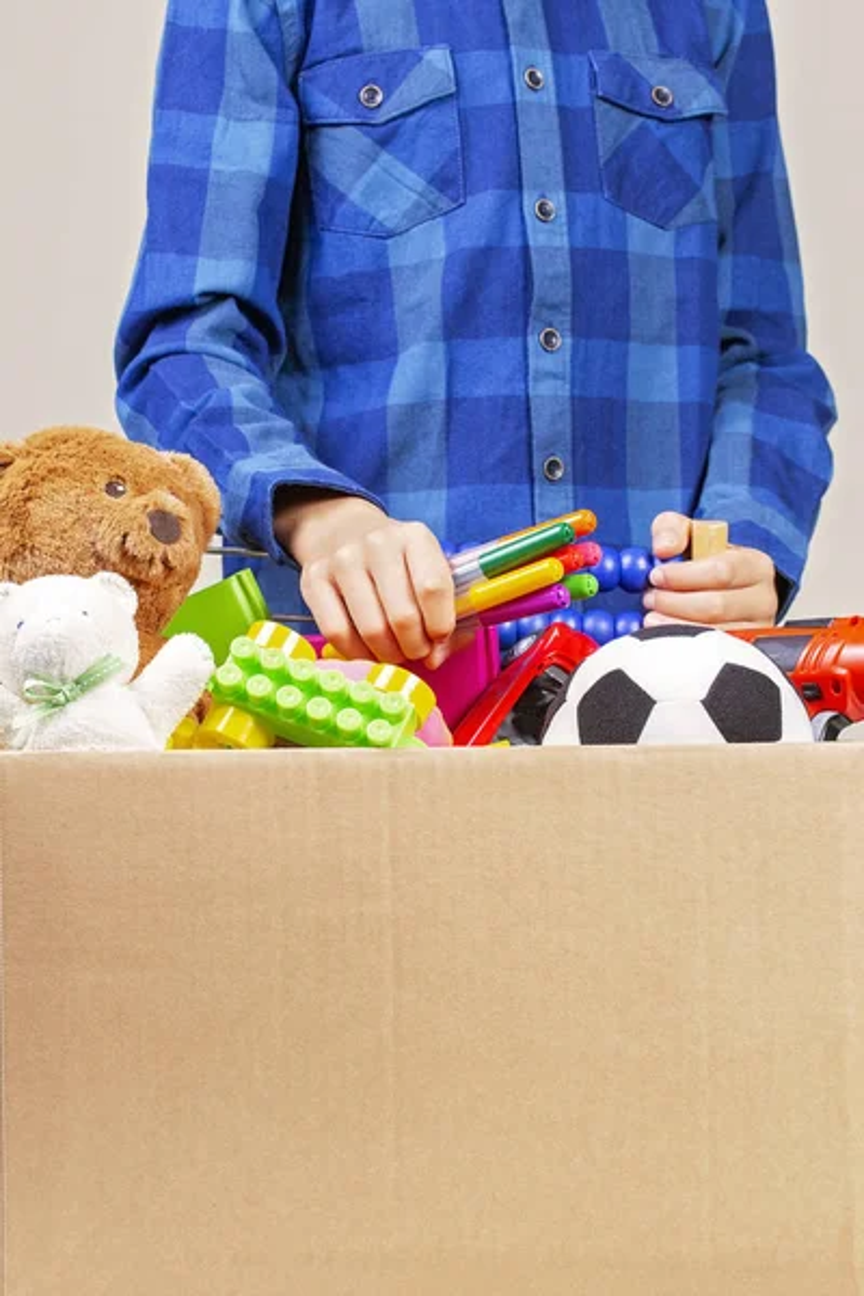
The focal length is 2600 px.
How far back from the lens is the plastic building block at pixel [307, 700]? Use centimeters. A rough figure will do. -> approximately 114 centimeters
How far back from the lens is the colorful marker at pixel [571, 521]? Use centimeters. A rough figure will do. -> approximately 135 centimeters
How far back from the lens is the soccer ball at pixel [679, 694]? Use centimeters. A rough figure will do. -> approximately 122 centimeters
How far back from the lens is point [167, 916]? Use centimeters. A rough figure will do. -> approximately 103 centimeters
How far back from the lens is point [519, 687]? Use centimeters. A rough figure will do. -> approximately 135 centimeters
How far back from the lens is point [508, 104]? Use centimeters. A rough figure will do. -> approximately 170 centimeters
